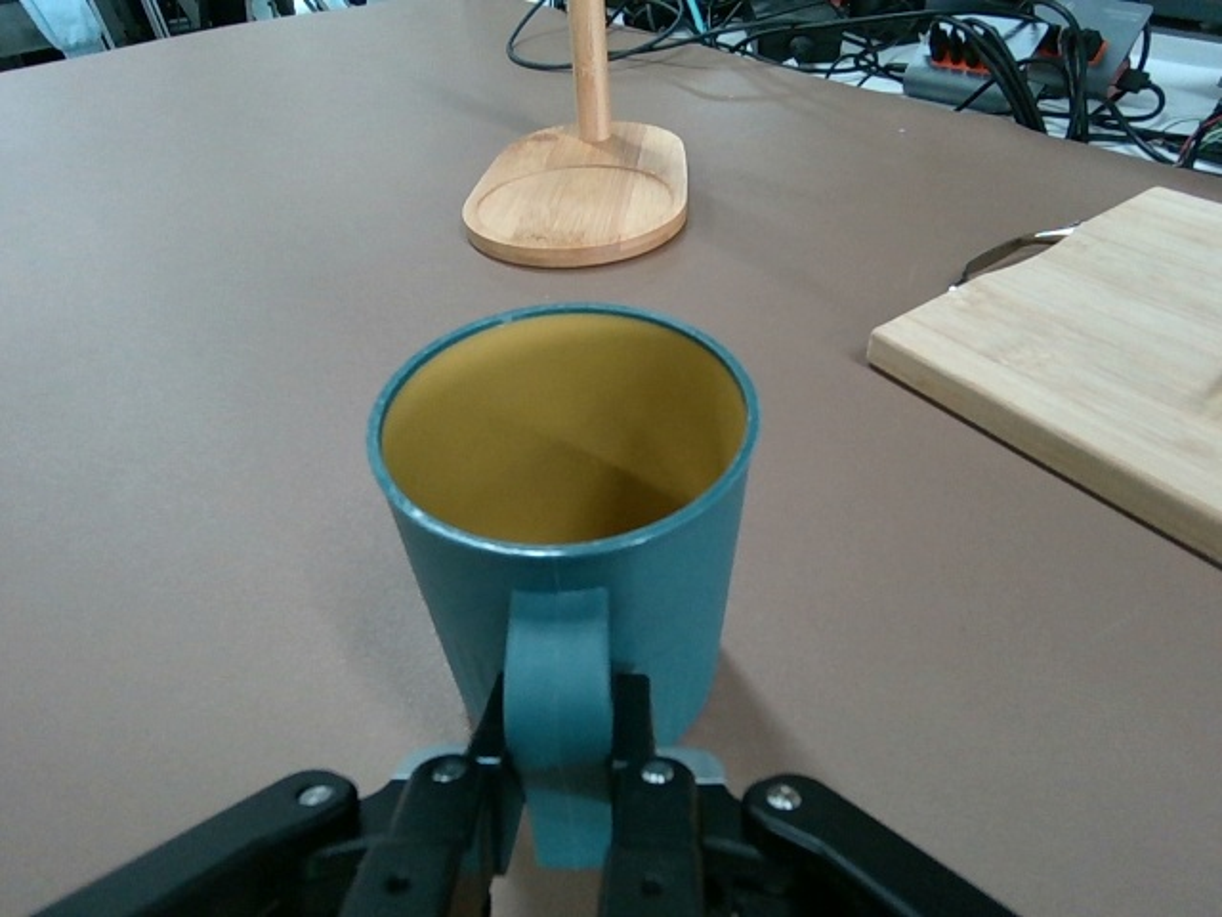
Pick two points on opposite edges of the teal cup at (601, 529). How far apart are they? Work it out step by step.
Actual size: about 11.6 cm
Endpoints: (517, 312), (681, 732)
Size in pixels = sqrt((681 - 517)^2 + (732 - 312)^2) = 451 px
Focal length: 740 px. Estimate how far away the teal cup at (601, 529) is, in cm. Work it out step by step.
Depth = focal length * actual size / size in pixels = 740 * 11.6 / 451 = 19.0 cm
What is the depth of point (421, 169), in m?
0.536
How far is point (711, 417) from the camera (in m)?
0.175
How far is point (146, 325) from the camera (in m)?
0.389
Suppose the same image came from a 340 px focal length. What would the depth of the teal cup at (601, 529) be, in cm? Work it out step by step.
Depth = focal length * actual size / size in pixels = 340 * 11.6 / 451 = 8.7 cm
